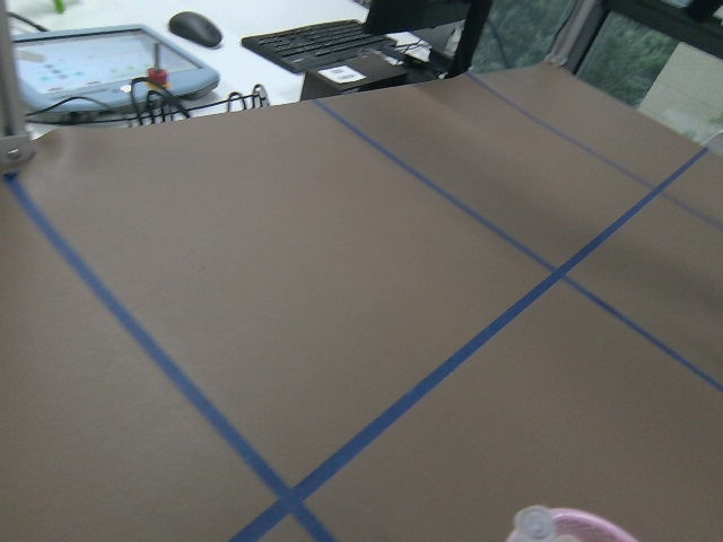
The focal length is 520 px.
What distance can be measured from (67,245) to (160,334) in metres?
0.106

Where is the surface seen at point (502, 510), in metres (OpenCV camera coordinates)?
(0.092, 0.156, 0.344)

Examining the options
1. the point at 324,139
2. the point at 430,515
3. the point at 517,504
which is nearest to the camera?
the point at 430,515

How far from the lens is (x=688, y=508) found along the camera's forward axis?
0.389m

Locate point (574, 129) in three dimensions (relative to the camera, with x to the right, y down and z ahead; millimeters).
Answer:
(308, -208, 759)

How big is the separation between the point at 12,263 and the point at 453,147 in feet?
1.523

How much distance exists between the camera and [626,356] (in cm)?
47.7

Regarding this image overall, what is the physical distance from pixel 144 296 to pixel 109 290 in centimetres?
2.4

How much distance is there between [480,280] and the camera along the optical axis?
1.590ft

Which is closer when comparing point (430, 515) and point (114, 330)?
point (430, 515)

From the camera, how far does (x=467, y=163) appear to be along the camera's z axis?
24.13 inches

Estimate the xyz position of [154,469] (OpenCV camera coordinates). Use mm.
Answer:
(-121, 114, 305)

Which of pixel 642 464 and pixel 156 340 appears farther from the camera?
pixel 642 464

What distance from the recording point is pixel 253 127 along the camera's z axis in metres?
0.551

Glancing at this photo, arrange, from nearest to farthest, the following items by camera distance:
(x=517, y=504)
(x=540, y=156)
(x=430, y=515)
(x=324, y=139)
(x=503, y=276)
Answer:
(x=430, y=515), (x=517, y=504), (x=503, y=276), (x=324, y=139), (x=540, y=156)

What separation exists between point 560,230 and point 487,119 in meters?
0.216

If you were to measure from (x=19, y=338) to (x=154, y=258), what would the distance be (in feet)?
0.345

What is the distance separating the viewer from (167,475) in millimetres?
304

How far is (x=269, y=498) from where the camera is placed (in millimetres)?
312

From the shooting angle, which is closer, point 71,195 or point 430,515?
point 430,515

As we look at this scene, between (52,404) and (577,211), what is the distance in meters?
0.548

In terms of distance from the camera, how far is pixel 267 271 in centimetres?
42.4

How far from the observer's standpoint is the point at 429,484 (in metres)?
0.341
